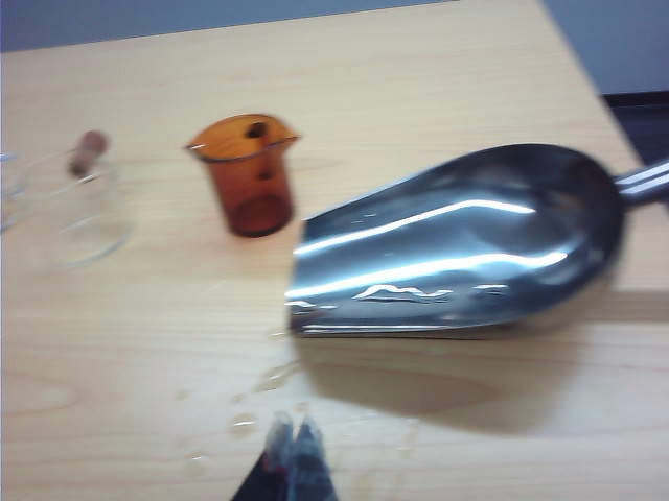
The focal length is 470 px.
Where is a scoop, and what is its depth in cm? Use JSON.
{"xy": [460, 245], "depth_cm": 25.5}
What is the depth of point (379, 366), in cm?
23.0
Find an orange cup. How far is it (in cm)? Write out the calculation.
Pixel: (246, 172)
Edges: (229, 117), (286, 224)
Apparent size = sqrt((286 - 229)^2 + (224 - 117)^2) = 121 px
Actual size: about 7.9 cm
Distance = focal length * actual size / apparent size = 470 * 7.9 / 121 = 30.7 cm
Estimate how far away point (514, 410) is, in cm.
20.6
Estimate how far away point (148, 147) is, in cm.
43.2
